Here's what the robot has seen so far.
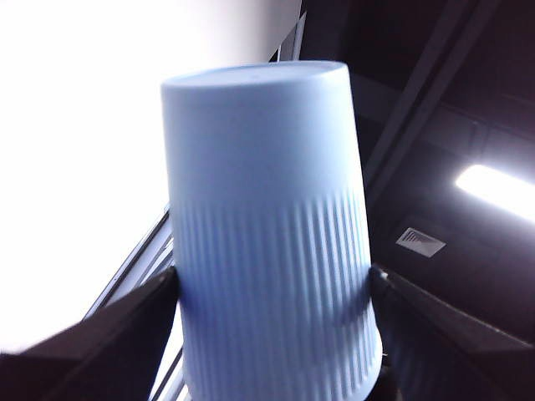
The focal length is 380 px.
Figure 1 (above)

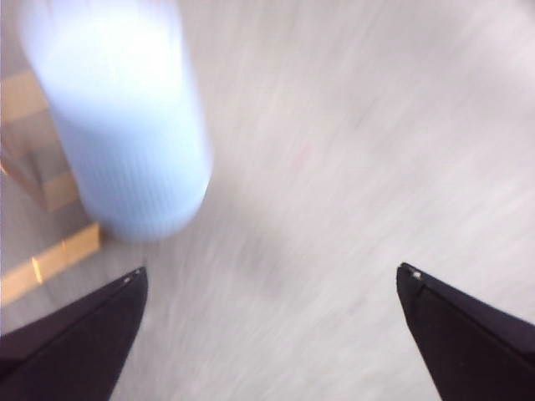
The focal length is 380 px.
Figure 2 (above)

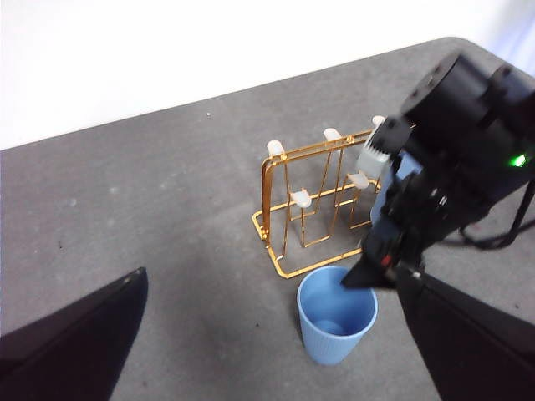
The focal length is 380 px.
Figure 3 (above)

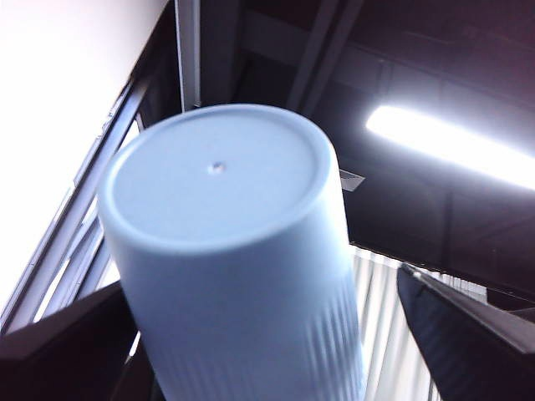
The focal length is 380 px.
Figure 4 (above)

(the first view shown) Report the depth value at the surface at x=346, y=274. Looks like 11.3 cm.
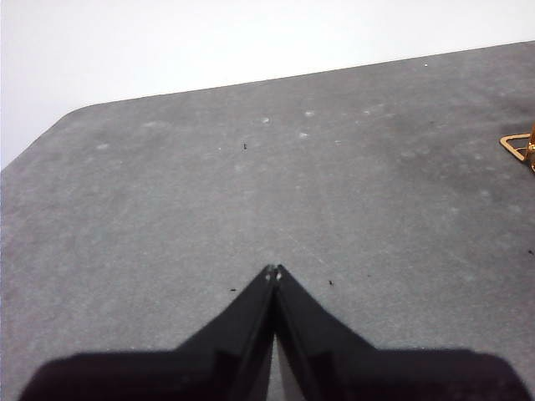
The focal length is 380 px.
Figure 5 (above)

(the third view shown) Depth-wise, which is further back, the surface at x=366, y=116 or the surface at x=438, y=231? The surface at x=366, y=116 is the farther one.
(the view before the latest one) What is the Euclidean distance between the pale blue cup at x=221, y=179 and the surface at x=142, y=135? roughly 2.8 cm
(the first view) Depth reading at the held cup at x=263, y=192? It's 9.9 cm away.
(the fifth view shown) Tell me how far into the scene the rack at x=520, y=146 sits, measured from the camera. Its depth is about 39.2 cm.
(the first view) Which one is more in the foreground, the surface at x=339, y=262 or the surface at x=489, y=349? The surface at x=489, y=349 sits closer.
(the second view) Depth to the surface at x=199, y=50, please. Looks like 35.5 cm.
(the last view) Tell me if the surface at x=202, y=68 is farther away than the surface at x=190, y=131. yes
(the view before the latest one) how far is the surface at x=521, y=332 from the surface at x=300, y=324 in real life approx 4.6 cm
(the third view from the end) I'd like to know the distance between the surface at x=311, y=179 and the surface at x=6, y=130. 56.0 cm
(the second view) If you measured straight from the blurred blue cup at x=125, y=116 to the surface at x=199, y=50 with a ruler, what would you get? About 23.3 cm apart.
